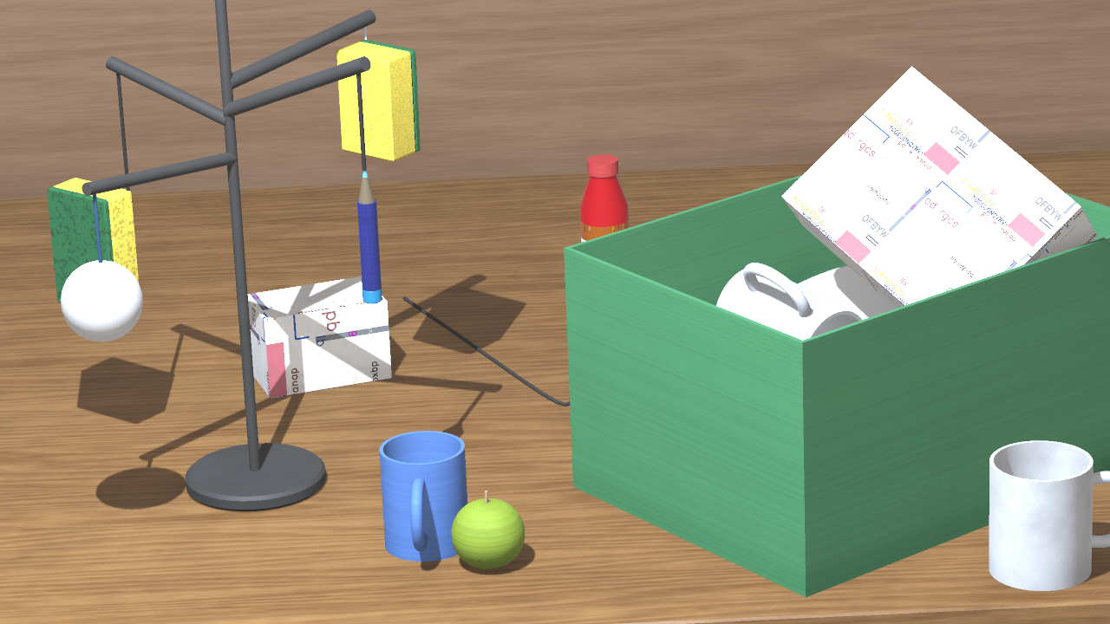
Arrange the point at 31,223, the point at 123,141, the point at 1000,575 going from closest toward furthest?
the point at 1000,575 < the point at 123,141 < the point at 31,223

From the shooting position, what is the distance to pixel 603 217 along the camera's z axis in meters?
3.450

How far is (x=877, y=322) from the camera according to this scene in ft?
9.338

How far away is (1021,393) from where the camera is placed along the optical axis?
117.22 inches

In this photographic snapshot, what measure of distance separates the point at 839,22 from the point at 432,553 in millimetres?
1078

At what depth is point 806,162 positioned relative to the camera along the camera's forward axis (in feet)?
12.736

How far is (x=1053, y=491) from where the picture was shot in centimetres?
284.2

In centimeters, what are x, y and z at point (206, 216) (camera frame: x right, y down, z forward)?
(-36.8, -10.1, 379.6)

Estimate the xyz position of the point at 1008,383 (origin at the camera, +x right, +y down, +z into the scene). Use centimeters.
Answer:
(37.4, 5.9, 296.3)

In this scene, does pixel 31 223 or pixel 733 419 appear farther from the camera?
pixel 31 223

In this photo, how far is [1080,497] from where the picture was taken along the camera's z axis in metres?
2.855

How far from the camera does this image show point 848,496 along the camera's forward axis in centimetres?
287.9

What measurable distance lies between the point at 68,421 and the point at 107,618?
1.393 ft

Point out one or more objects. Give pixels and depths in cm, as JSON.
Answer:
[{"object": "ball", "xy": [101, 301], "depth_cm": 289.5}]

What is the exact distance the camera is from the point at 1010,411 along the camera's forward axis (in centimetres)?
297.4

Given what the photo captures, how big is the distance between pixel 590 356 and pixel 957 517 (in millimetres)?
337

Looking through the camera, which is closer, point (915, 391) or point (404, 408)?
point (915, 391)

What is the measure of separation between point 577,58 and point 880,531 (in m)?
1.051
